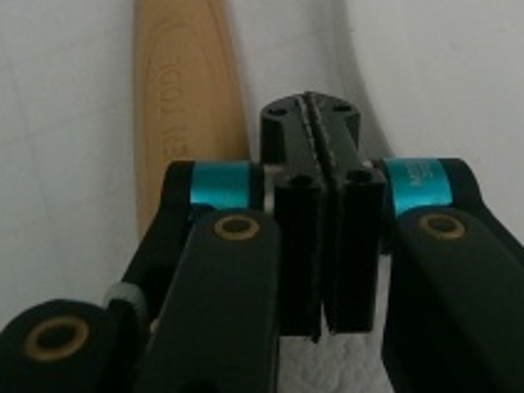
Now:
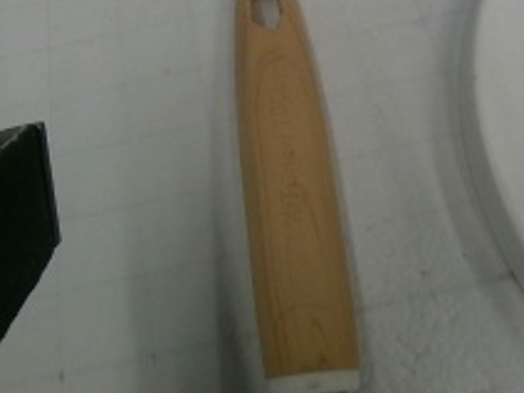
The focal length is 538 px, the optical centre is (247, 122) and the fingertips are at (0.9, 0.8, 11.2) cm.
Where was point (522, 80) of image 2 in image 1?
[404, 25]
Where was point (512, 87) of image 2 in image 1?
[394, 35]
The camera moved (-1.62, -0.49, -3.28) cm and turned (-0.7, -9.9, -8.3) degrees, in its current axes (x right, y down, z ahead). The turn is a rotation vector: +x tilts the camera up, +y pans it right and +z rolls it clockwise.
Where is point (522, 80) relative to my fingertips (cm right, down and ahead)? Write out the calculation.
Same point in image 1: (404, 25)
Lens distortion: small
With the camera's turn undone = (404, 25) rotated by (0.7, 9.9, 8.3) degrees = (526, 43)
Disparity in y = 43 − 80 = -37 px
Pixels from centre = 43 − 122 = -79 px
Depth = (focal length × move down − pixels from centre × move ahead) / disparity = (538 × (-0.49) − (-79) × (-3.28)) / (-37) = (-263.62 − 259.12) / (-37) = -522.74 / (-37) = 14.1 cm
Right of the camera = (x − centre x) × depth / focal length = (522 − 247) × 14.1 / 538 = 7.2 cm
Down from the camera = (y − centre y) × depth / focal length = (80 − 122) × 14.1 / 538 = -1.1 cm
From the fingertips = (right, down, depth) − fingertips = (7.2, -1.1, 14.1) − (0.9, 0.8, 11.2) = (6.3, -1.9, 2.9) cm
Between the fingers? no
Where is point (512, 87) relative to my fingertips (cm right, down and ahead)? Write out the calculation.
Same point in image 1: (394, 35)
Lens distortion: small
With the camera's turn undone = (394, 35) rotated by (0.7, 9.9, 8.3) degrees = (513, 53)
Disparity in y = 53 − 87 = -34 px
Pixels from centre = 53 − 122 = -69 px
Depth = (focal length × move down − pixels from centre × move ahead) / disparity = (538 × (-0.49) − (-69) × (-3.28)) / (-34) = (-263.62 − 226.32) / (-34) = -489.94 / (-34) = 14.4 cm
Right of the camera = (x − centre x) × depth / focal length = (512 − 247) × 14.4 / 538 = 7.1 cm
Down from the camera = (y − centre y) × depth / focal length = (87 − 122) × 14.4 / 538 = -0.9 cm
From the fingertips = (right, down, depth) − fingertips = (7.1, -0.9, 14.4) − (0.9, 0.8, 11.2) = (6.2, -1.7, 3.2) cm
Between the fingers? no
